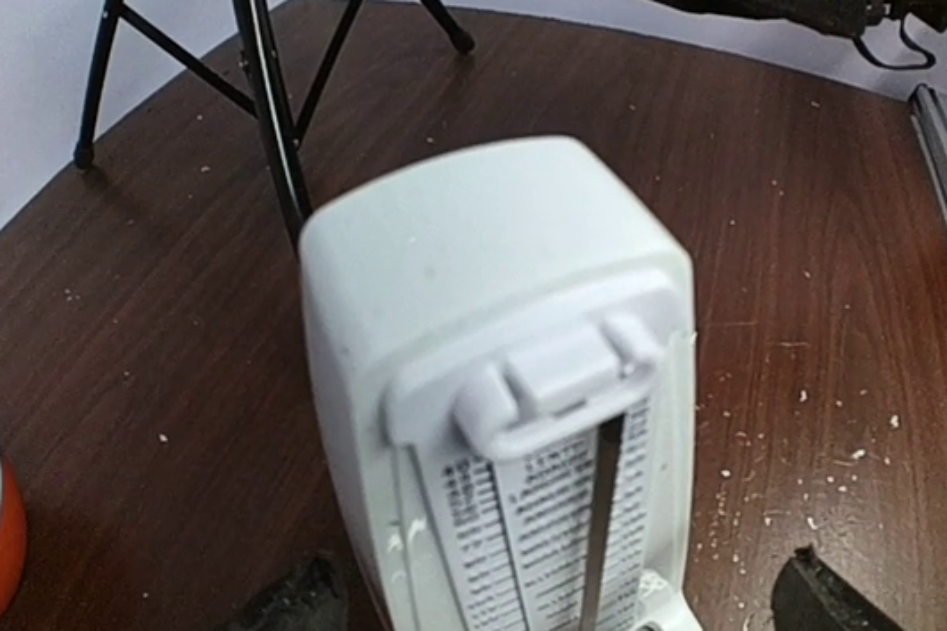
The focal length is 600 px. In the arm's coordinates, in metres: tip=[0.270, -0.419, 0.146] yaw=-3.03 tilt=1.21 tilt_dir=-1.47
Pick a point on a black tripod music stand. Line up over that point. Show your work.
Black tripod music stand: pixel (280, 131)
Where the gripper would land: (559, 593)
Error right in the picture ≈ -0.119 m
Error up in the picture ≈ 0.180 m
Picture right, in the arm's axes = (cos(yaw), sin(yaw)) = (cos(-3.03), sin(-3.03)) = (-0.994, -0.111)
Picture up, in the arm's axes = (-sin(yaw), cos(yaw)) = (0.111, -0.994)
Move = error right × picture right + error up × picture up = -0.119 × (-0.994, -0.111) + 0.180 × (0.111, -0.994) = (0.138, -0.166) m
New position = tip + move = (0.270, -0.419) + (0.138, -0.166) = (0.408, -0.585) m
Distance to move = √(0.138² + (-0.166)²) = 0.216 m
Lined up already (within 0.02 m)? 0.216 ≥ 0.02, so no
